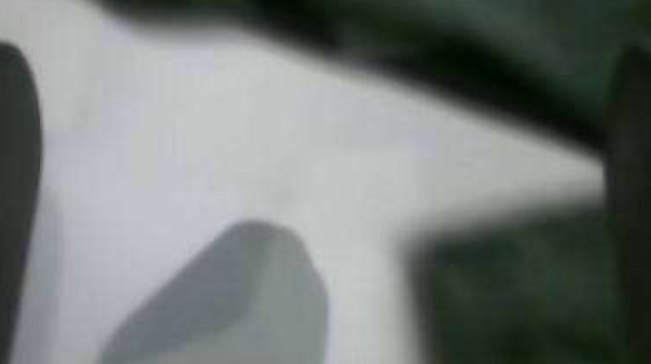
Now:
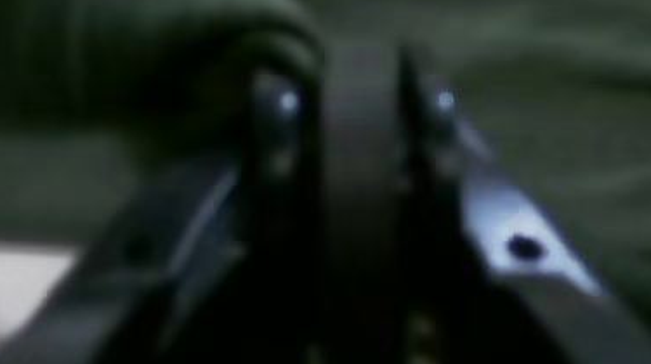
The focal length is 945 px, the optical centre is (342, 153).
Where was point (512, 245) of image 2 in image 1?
on the gripper
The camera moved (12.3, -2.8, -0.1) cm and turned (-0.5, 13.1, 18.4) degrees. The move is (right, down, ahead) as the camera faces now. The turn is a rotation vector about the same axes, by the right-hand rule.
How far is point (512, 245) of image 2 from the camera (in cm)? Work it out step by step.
Match in image 1: it moves with the camera, so can't triangulate
Estimated depth ≈ 8.6 cm
